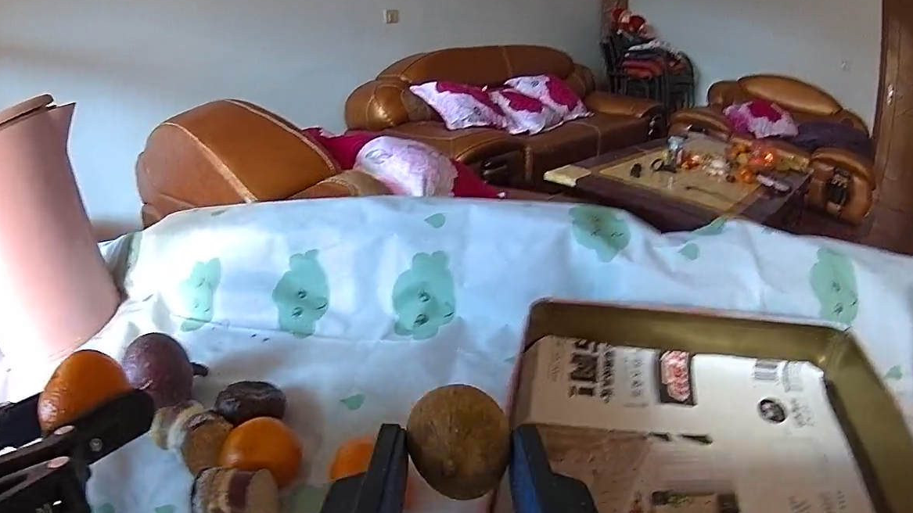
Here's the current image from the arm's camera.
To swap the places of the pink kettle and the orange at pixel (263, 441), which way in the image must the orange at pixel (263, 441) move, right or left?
left
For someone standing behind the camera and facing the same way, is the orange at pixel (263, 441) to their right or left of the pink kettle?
right
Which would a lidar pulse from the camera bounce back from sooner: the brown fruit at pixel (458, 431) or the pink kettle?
the brown fruit
